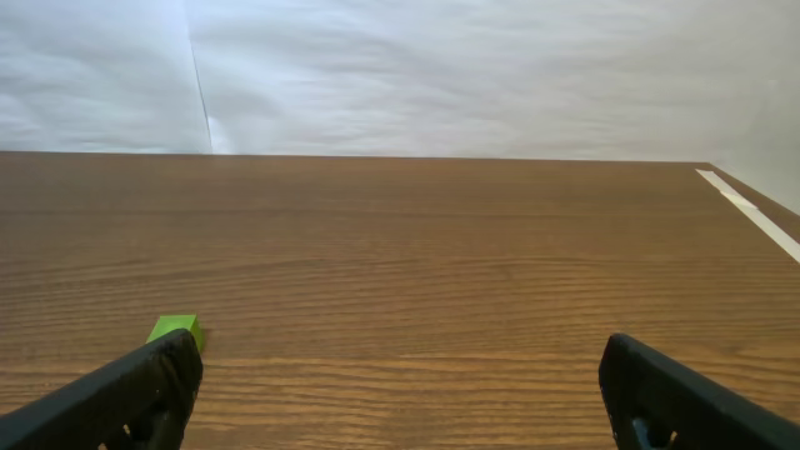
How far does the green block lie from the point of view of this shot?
About 29.8 centimeters
